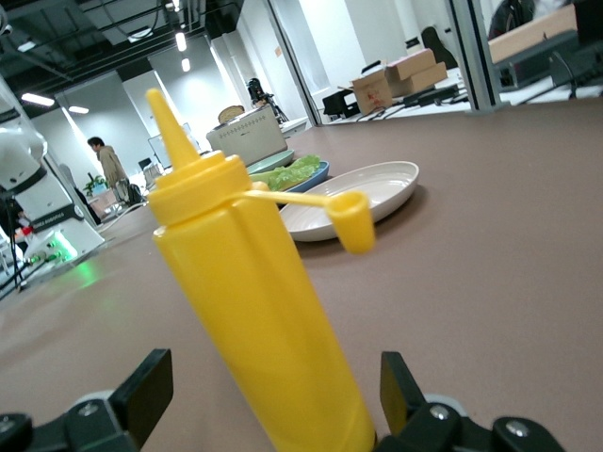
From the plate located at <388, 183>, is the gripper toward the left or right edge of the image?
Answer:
left
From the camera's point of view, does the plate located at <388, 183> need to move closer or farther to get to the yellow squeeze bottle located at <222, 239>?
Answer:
closer
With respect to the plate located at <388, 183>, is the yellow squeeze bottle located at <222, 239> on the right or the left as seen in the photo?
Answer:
left
